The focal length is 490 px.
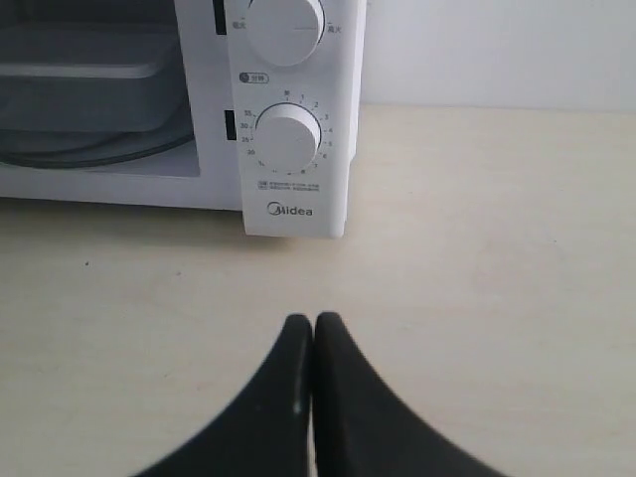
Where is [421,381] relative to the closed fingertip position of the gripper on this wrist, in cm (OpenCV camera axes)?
(6.7, 7.2, 18.9)

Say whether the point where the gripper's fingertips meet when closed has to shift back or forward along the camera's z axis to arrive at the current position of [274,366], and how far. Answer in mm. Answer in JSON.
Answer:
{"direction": "back", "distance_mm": 31}

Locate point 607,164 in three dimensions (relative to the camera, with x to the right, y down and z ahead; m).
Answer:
(0.313, -0.056, 0.532)

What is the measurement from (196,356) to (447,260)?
0.210 metres

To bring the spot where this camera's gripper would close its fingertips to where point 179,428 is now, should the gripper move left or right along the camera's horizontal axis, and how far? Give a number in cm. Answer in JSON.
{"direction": "left", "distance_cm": 7.8}

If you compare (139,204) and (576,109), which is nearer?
(139,204)

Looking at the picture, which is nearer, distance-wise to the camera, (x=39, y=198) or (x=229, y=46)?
(x=229, y=46)

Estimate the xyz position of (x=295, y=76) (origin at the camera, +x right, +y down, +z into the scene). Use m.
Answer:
(-0.013, -0.089, 0.310)

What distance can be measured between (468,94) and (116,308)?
0.499 meters

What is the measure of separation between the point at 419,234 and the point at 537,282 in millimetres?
100

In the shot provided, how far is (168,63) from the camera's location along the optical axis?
1.460 feet

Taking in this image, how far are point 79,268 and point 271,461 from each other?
37.8 cm

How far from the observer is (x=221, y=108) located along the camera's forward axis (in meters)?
0.354

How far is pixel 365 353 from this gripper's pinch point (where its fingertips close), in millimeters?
216

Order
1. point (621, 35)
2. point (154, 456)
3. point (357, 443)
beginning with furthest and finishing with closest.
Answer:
point (621, 35) > point (154, 456) > point (357, 443)

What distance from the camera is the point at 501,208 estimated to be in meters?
0.464

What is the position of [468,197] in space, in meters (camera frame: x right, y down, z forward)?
(0.148, -0.018, 0.478)

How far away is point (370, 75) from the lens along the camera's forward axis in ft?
2.092

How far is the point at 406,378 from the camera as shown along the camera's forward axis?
310 millimetres

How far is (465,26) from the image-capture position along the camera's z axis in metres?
0.591

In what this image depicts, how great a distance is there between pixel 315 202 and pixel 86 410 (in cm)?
19.9

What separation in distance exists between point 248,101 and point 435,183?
0.245 metres

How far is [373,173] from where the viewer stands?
51.4cm

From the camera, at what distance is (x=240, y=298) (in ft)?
1.198

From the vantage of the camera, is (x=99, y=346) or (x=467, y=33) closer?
(x=99, y=346)

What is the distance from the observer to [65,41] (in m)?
0.466

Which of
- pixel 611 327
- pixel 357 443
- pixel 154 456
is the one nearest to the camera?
pixel 357 443
